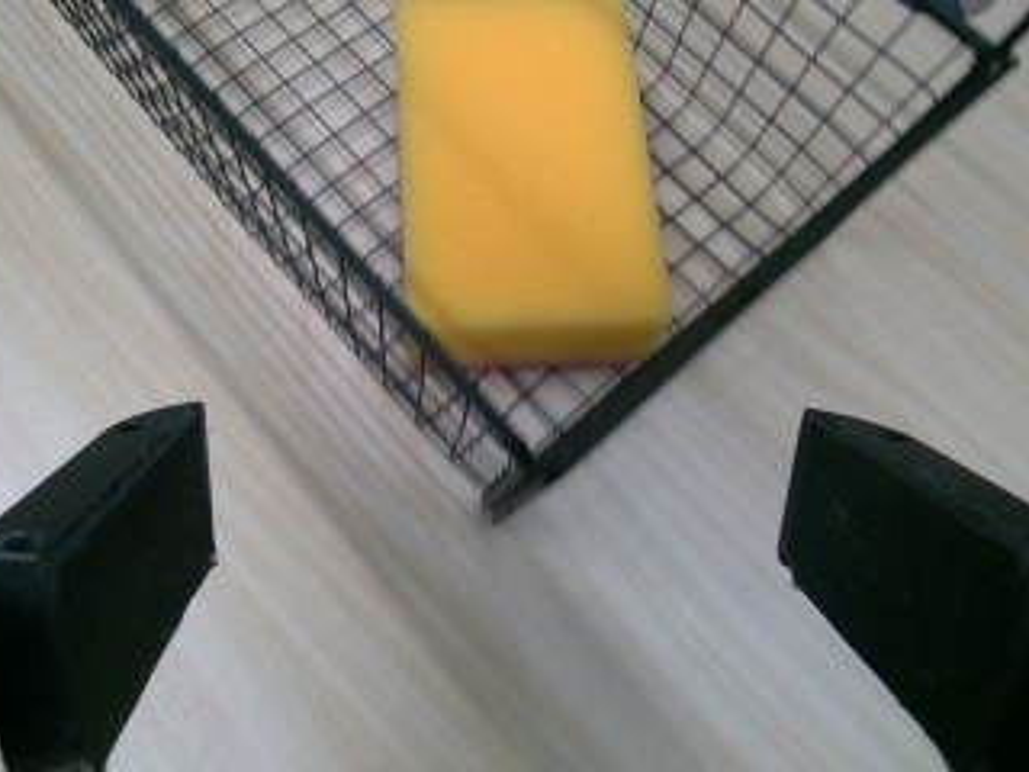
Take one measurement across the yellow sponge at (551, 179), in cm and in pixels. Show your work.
True span ≈ 6.8 cm
Endpoints: (402, 185), (649, 176)
Span in pixels = √((649 - 402)² + (185 - 176)²) = 247 px
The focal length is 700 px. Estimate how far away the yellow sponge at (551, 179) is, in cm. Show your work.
Distance = focal length × true span / span in pixels = 700 × 6.8 / 247 = 19.3 cm
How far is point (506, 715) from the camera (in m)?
0.182
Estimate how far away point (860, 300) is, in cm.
22.2
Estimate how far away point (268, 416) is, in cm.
20.2
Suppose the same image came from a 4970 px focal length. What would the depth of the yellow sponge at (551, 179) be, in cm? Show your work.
Distance = focal length × true span / span in pixels = 4970 × 6.8 / 247 = 136.8 cm
